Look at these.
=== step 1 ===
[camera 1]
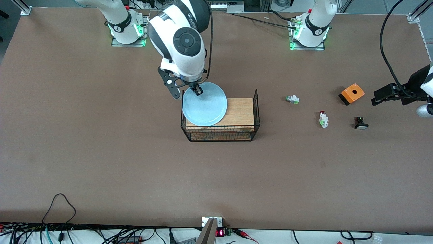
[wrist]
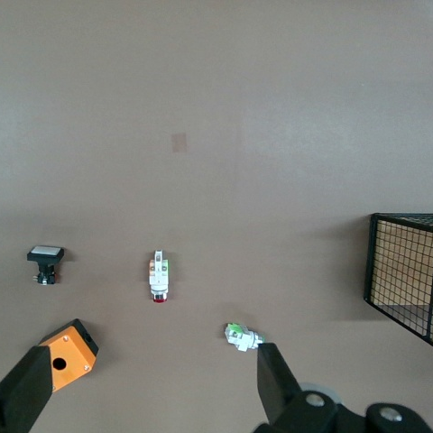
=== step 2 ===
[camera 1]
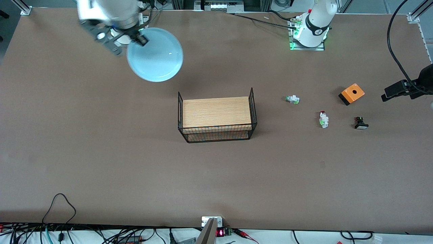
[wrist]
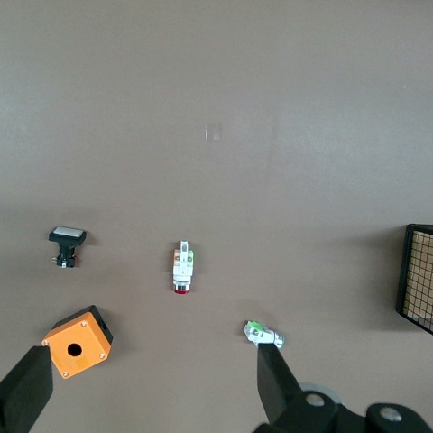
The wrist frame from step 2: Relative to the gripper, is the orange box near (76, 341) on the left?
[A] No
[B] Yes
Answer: [B]
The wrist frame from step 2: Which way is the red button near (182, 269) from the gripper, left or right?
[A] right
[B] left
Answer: [A]
